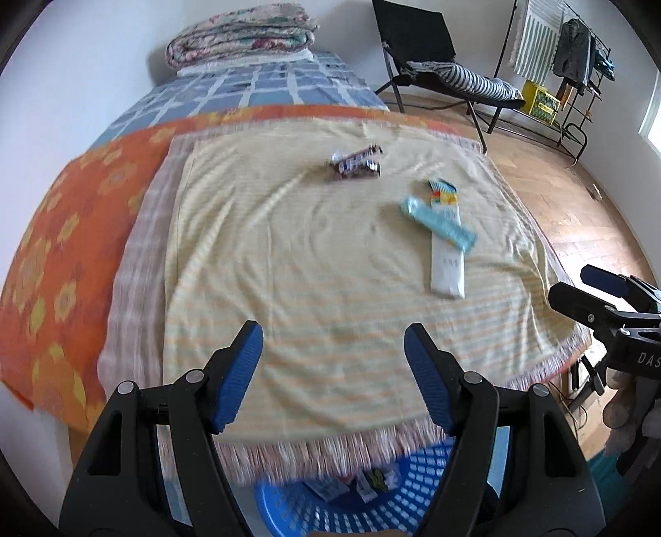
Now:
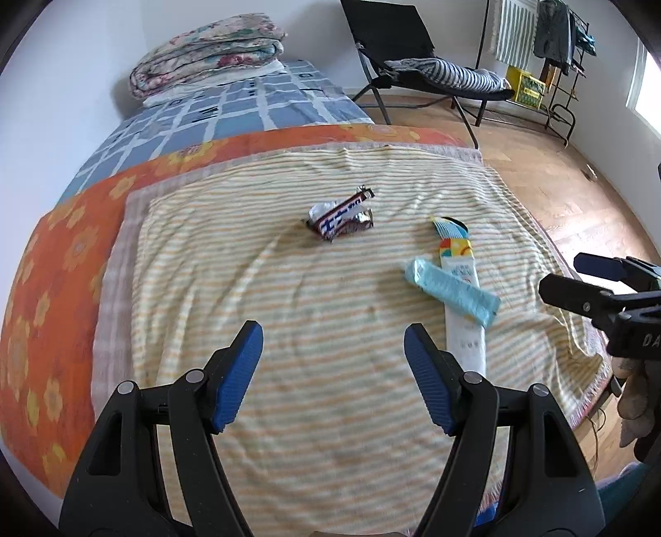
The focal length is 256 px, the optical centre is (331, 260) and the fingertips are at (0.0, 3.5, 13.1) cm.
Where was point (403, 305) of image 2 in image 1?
[398, 227]
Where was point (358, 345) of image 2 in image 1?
[361, 248]
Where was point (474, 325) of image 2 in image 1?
[454, 248]
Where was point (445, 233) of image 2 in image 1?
[437, 188]
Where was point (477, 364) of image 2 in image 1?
[457, 277]
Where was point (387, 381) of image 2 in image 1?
[382, 277]
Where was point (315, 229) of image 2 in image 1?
[335, 168]
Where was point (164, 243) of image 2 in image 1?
[207, 171]
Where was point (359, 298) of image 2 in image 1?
[364, 217]
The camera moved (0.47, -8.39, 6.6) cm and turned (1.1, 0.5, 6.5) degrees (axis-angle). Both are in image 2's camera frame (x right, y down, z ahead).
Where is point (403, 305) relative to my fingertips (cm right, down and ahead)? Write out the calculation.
Same point in image 1: (398, 227)
Lens distortion: small
With the camera's turn undone = (398, 227) rotated by (-1.1, -0.5, -6.5) degrees = (392, 225)
Disparity in y = 225 - 305 = -80 px
Pixels from centre = 225 - 260 = -35 px
Depth = (focal length * move down - pixels from centre * move ahead) / disparity = (256 * (-8.39) - (-35) * 6.6) / (-80) = (-2147.84 - (-231)) / (-80) = -1916.84 / (-80) = 24.0 cm
Right of the camera ≈ 7.0 cm
Down from the camera ≈ 4.3 cm
Offset = (right, down, depth) - fingertips = (7.0, 4.3, 24.0) - (0.0, 3.5, 13.1) = (7.0, 0.8, 10.9) cm
Between the fingers? no
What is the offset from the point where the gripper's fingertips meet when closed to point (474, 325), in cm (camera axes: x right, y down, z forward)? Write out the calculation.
Same point in image 1: (454, 248)
Lens distortion: too large to triangulate
Depth by eye ≈ 20.5 cm
Right of the camera ≈ 13.2 cm
Down from the camera ≈ 6.0 cm
Offset = (right, down, depth) - fingertips = (13.2, 6.0, 20.5) - (0.0, 3.5, 13.1) = (13.2, 2.5, 7.4) cm
Between the fingers? no
